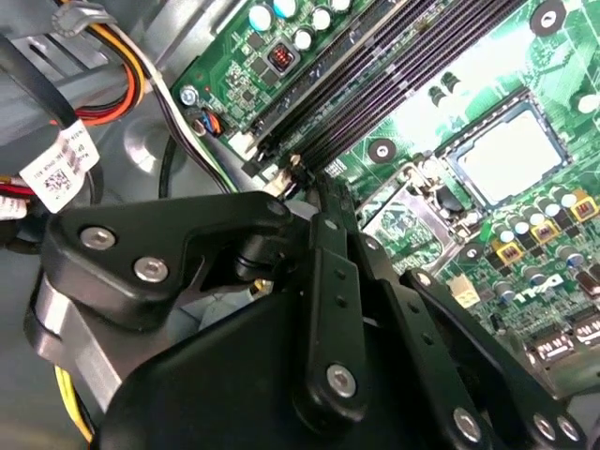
Relative to the camera, the surface at (x=568, y=247) sits at a depth of 18.5 centimeters.
Behind the silvery-grey square cpu near (x=506, y=154), at a greater camera distance, sits the surface at (x=566, y=284), by 4.5 centimeters.
The real-world distance between the surface at (x=568, y=247) and the silvery-grey square cpu near (x=506, y=154) is approximately 7.0 centimeters.
